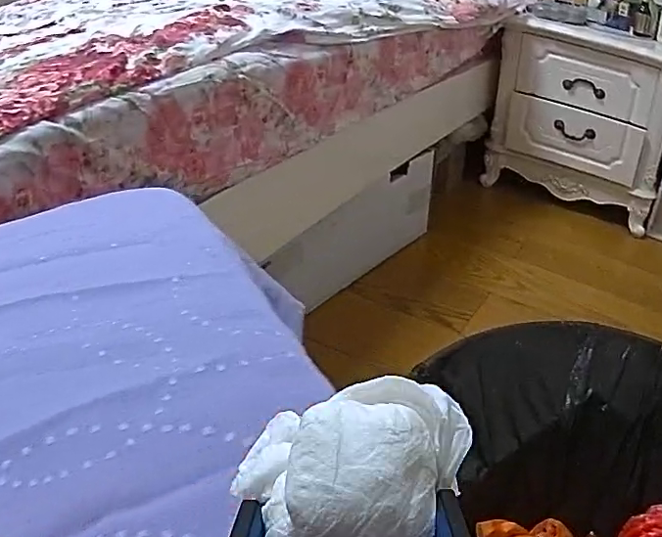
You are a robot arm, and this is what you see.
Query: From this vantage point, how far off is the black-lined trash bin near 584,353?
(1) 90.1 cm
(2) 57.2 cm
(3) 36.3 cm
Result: 3
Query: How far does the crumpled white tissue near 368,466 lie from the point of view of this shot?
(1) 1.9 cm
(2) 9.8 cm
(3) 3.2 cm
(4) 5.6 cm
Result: 2
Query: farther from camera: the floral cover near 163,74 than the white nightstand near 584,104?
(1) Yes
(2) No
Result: 2
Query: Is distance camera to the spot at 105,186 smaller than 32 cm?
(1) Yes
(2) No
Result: 2
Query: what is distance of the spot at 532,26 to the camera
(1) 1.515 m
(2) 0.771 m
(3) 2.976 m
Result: 1
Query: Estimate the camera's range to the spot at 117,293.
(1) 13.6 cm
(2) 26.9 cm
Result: 2
